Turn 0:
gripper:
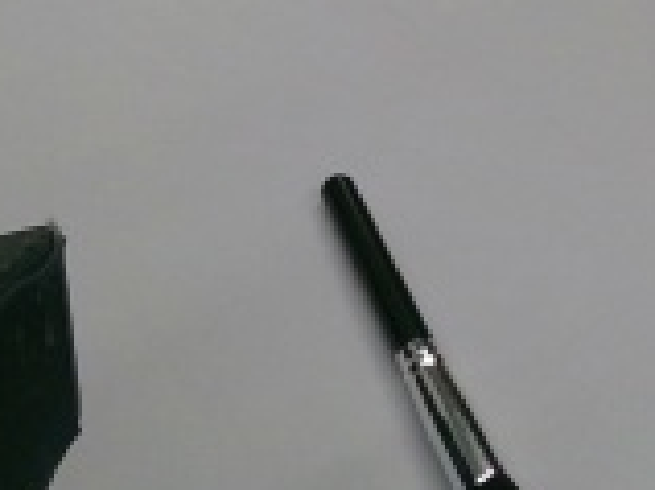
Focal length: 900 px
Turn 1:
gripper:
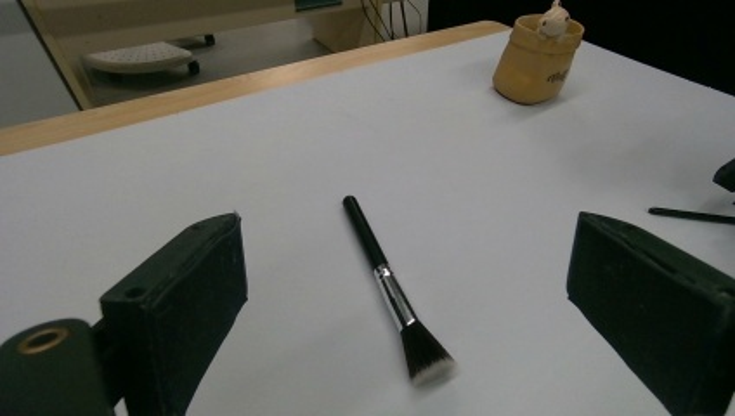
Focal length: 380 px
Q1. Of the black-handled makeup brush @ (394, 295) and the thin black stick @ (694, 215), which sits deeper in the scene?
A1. The thin black stick is further away.

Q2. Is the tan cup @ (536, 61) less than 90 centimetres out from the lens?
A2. yes

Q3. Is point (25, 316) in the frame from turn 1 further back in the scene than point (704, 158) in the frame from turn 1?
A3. no

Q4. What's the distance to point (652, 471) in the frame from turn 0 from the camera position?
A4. That's 23.1 centimetres.

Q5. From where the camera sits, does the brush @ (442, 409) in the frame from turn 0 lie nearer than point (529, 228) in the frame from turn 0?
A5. yes

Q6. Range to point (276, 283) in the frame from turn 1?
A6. Looks like 24.8 centimetres.

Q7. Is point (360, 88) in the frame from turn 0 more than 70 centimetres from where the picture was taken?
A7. no

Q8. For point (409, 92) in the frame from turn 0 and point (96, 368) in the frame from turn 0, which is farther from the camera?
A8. The more distant is point (409, 92) in the frame from turn 0.

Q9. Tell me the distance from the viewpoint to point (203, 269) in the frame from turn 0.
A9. That's 28.0 centimetres.

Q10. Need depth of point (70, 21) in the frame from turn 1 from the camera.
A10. Somewhere near 109.7 centimetres.

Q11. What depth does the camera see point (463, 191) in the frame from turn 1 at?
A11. Estimated at 32.2 centimetres.

